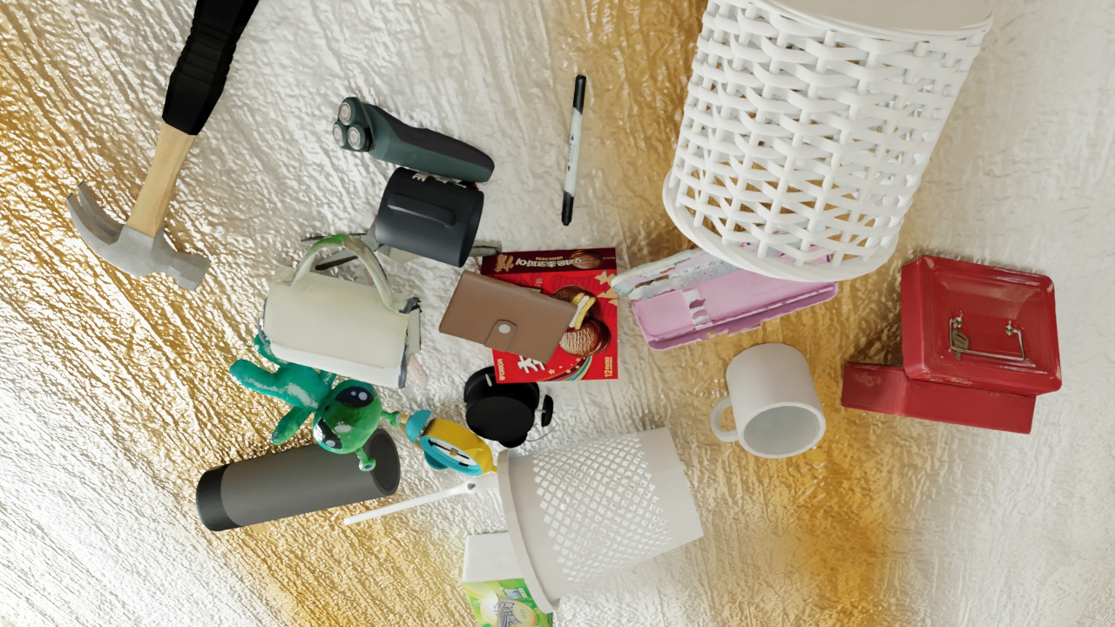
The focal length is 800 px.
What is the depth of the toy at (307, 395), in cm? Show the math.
Opposite edges: (229, 370), (370, 437)
True size parallel to the image plane ≈ 17.5 cm
Apparent size = sqrt((370 - 229)^2 + (437 - 370)^2) = 156 px
Distance = focal length * true size / apparent size = 800 * 17.5 / 156 = 89.7 cm
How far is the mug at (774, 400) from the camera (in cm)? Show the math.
Opposite edges: (709, 419), (825, 419)
True size parallel to the image plane ≈ 12.8 cm
Apparent size = 825 - 709 = 116 px
Distance = focal length * true size / apparent size = 800 * 12.8 / 116 = 88.3 cm
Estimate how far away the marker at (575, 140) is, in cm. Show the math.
Opposite edges: (582, 74), (564, 225)
True size parallel to the image plane ≈ 13.7 cm
Apparent size = sqrt((582 - 564)^2 + (225 - 74)^2) = 152 px
Distance = focal length * true size / apparent size = 800 * 13.7 / 152 = 72.1 cm
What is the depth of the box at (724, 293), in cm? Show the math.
Opposite edges: (641, 329), (837, 284)
True size parallel to the image plane ≈ 19.7 cm
Apparent size = sqrt((837 - 641)^2 + (329 - 284)^2) = 201 px
Distance = focal length * true size / apparent size = 800 * 19.7 / 201 = 78.4 cm
